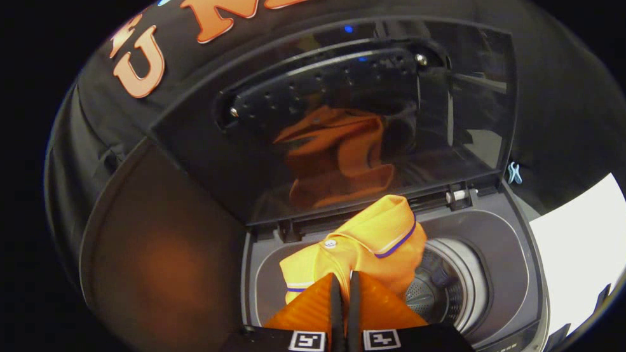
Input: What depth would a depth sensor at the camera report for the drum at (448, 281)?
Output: Roughly 0.211 m
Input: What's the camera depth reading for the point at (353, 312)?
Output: Roughly 0.078 m
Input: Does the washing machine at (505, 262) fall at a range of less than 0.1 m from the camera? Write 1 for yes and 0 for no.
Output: 0
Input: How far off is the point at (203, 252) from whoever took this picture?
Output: Roughly 0.230 m
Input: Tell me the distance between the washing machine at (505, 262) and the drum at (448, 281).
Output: Roughly 0.098 m
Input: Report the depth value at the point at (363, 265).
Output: Roughly 0.130 m
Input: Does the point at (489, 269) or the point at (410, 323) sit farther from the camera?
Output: The point at (489, 269)
